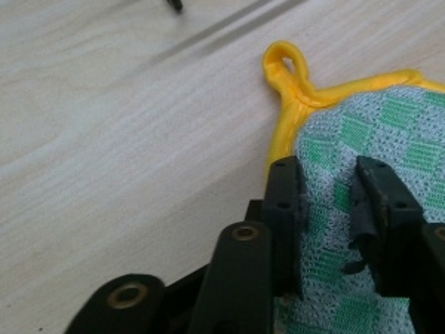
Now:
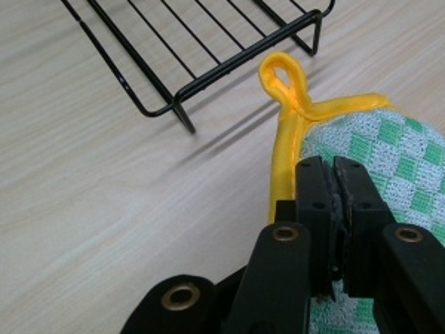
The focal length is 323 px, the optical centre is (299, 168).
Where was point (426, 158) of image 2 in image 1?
moved
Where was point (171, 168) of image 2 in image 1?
[141, 65]
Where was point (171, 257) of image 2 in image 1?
[136, 205]
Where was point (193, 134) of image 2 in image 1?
[179, 14]
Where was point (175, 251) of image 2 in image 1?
[144, 196]
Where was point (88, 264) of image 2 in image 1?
[3, 205]
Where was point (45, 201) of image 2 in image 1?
out of view
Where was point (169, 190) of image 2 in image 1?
[137, 100]
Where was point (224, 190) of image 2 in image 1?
[225, 109]
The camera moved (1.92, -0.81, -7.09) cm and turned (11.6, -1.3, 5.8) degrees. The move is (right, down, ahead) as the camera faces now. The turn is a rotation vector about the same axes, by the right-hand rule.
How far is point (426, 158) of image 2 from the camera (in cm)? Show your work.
Match in image 1: it moved, so can't triangulate
Estimated depth ≈ 14.4 cm
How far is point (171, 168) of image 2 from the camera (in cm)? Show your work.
Match in image 1: (141, 65)
Lens distortion: small
Corrected for the turn = (141, 65) rotated by (-11.6, 1.3, -5.8) degrees = (150, 149)
Disparity in x = 150 − 171 = -21 px
Pixels from centre = 150 − 299 = -149 px
Depth = (focal length × move right − pixels from centre × move ahead) ÷ disparity = (323 × 1.92 − (-149) × (-7.09)) ÷ (-21) = (620.16 − 1056.41) ÷ (-21) = -436.25 ÷ (-21) = 20.8 cm
